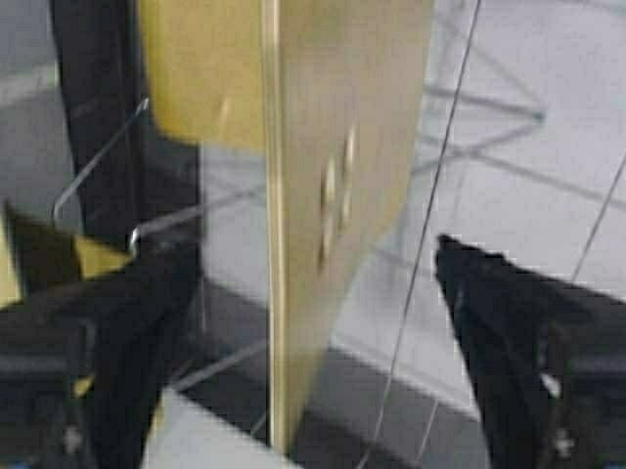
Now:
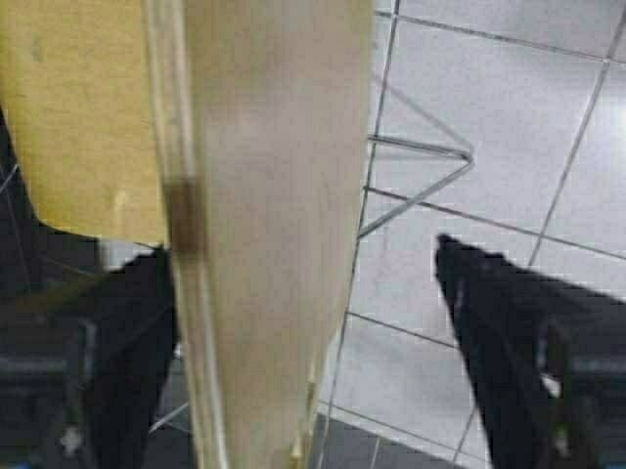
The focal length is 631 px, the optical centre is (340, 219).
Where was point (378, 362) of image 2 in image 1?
[442, 320]
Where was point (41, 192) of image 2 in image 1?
[162, 99]
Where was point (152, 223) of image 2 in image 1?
[249, 128]
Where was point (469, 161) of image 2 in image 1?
[541, 121]
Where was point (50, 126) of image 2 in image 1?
[176, 39]
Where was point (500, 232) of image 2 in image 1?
[565, 195]
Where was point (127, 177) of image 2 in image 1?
[233, 85]
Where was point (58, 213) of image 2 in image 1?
[173, 119]
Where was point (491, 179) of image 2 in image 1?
[563, 140]
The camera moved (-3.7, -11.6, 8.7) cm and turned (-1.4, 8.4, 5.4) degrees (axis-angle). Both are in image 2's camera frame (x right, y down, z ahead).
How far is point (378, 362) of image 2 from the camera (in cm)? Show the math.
In image 1: (442, 320)
Lens distortion: small
Corrected for the turn = (442, 320) rotated by (1.4, -8.4, -5.4) degrees = (357, 297)
Parallax in y = 297 − 362 = -65 px
Pixels from centre = 297 − 219 = 78 px
Depth = (focal length × move down − pixels from centre × move ahead) ÷ parallax = (631 × (-11.6) − 78 × 8.7) ÷ (-65) = (-7319.6 − 678.6) ÷ (-65) = -7998.2 ÷ (-65) = 123.0 cm
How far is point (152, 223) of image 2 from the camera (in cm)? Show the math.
In image 1: (249, 128)
Lens distortion: small
Corrected for the turn = (249, 128) rotated by (1.4, -8.4, -5.4) degrees = (142, 123)
Parallax in y = 123 − 223 = -100 px
Pixels from centre = 123 − 219 = -96 px
Depth = (focal length × move down − pixels from centre × move ahead) ÷ parallax = (631 × (-11.6) − (-96) × 8.7) ÷ (-100) = (-7319.6 − (-835.2)) ÷ (-100) = -6484.4 ÷ (-100) = 64.8 cm
